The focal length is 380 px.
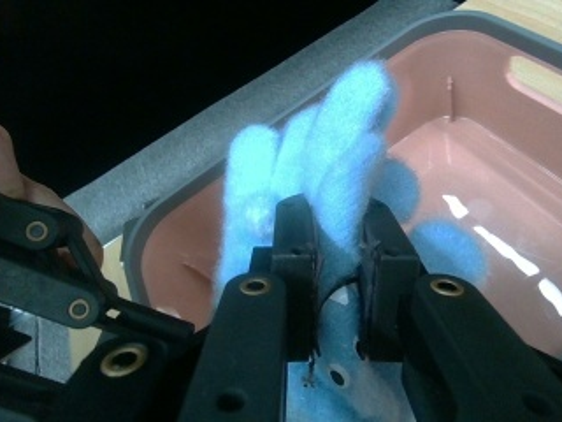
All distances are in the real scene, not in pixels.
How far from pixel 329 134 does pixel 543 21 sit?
0.34 metres

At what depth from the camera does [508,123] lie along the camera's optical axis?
25.6 cm

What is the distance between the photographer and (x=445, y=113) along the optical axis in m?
0.30

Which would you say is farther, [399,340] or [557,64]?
[557,64]

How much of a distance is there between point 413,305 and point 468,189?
0.23 metres

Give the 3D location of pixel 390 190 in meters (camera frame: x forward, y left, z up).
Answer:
(0.106, -0.031, 0.006)

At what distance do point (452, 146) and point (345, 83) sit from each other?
0.763 feet

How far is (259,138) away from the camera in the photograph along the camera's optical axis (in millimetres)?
113

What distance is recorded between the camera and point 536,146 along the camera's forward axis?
0.800 feet

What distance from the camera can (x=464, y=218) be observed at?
253mm

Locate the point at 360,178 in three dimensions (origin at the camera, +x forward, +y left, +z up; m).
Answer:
(0.079, -0.017, 0.007)

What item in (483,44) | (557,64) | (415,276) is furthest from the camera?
(483,44)

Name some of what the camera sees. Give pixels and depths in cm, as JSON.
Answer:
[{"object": "grey-rimmed pink bin", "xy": [536, 176], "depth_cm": 24.7}]

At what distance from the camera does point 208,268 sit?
0.962 feet

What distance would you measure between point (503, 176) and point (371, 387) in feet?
0.76

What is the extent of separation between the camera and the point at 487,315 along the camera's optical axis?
0.193ft

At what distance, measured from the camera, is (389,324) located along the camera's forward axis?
0.242ft

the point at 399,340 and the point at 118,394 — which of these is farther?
the point at 399,340
